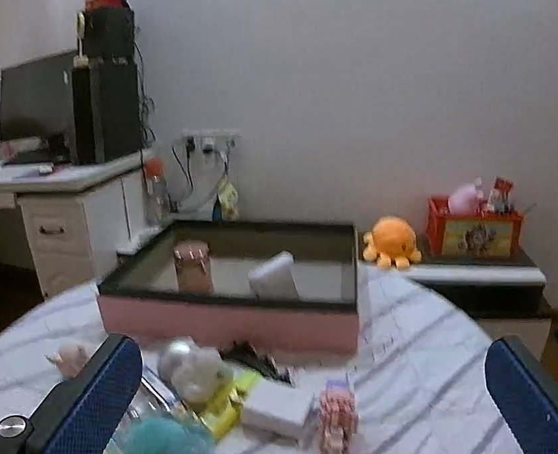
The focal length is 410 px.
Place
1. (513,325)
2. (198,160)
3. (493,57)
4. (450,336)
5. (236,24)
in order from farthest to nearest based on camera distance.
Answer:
(198,160)
(236,24)
(493,57)
(513,325)
(450,336)

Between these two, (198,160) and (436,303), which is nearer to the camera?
(436,303)

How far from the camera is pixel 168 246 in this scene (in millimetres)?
611

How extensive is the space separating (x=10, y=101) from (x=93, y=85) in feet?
2.266

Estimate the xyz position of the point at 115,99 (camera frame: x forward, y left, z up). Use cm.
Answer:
(140.1, 61.5, 46.9)

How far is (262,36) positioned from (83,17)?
68.9 cm

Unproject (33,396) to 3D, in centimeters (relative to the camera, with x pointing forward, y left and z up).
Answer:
(31.5, 23.4, -15.8)

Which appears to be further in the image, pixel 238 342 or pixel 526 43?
pixel 526 43

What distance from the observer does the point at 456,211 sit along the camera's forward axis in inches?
52.80

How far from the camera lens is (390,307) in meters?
0.468

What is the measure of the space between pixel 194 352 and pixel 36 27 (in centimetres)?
204.6

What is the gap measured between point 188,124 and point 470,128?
1.111 metres

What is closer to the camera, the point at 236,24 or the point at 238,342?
the point at 238,342

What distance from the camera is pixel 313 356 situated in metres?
0.391

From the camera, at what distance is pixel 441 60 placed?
1.346 metres

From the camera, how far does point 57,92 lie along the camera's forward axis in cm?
150.8

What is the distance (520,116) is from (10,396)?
1.672 meters

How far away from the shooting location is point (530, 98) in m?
1.312

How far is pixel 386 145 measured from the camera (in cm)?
148.9

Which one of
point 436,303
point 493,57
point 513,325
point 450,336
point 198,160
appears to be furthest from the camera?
point 198,160

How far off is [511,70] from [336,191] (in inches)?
33.12

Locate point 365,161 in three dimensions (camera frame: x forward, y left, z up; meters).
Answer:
(1.523, -0.324, 0.247)

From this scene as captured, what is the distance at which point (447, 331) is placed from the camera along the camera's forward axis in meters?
0.410
